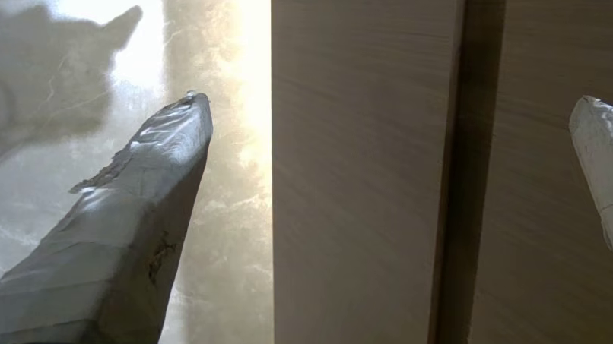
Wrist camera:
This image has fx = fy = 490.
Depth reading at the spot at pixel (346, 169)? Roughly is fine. 34cm.
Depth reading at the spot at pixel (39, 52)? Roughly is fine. 58cm.
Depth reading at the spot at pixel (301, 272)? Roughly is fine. 43cm.
